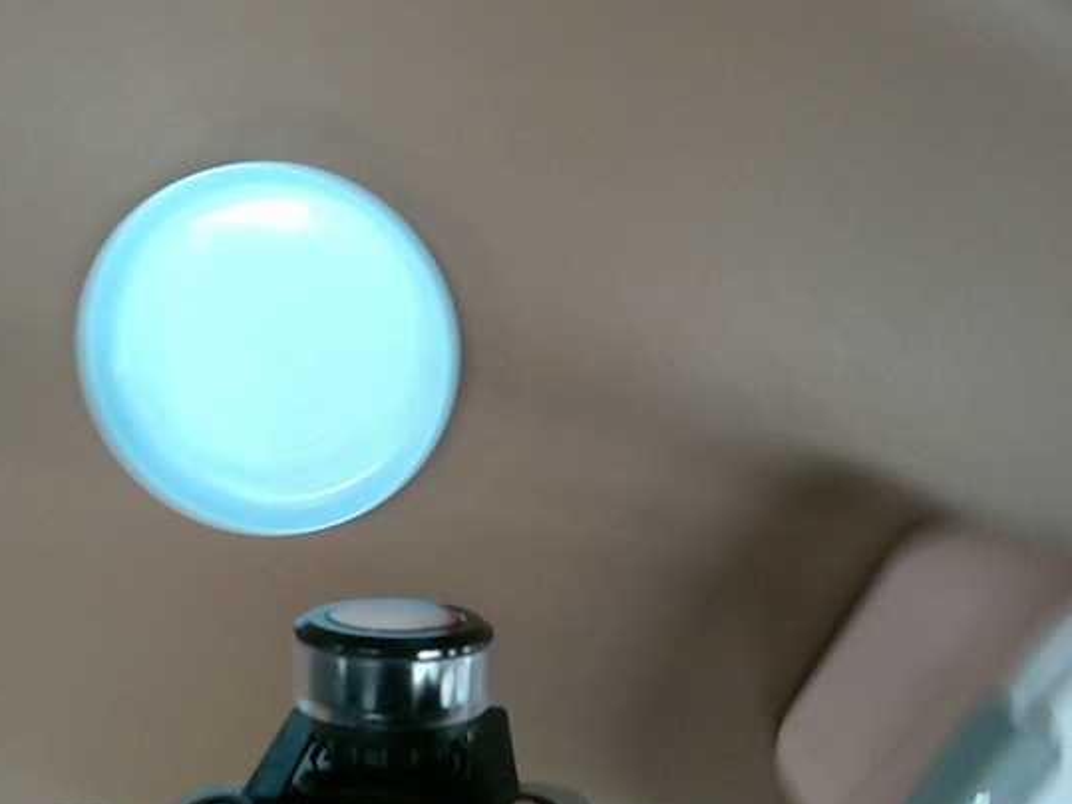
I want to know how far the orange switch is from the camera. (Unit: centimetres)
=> 12.7
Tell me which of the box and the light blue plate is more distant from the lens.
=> light blue plate
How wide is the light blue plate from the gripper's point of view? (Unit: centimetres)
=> 19.0
